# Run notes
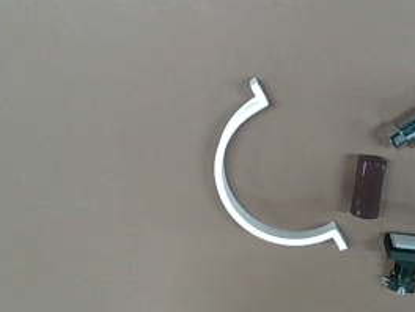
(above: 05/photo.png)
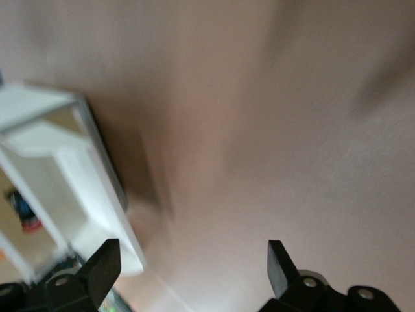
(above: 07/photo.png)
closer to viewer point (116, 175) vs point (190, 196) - point (190, 196)
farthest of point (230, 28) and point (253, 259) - point (253, 259)
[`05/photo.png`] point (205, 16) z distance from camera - 0.607 m
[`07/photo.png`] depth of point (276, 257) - 0.131 m
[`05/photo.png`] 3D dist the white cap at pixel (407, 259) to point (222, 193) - 0.202 m
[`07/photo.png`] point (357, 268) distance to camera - 0.258 m
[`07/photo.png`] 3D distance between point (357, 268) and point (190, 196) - 0.238 m
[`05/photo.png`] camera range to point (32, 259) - 0.698 m
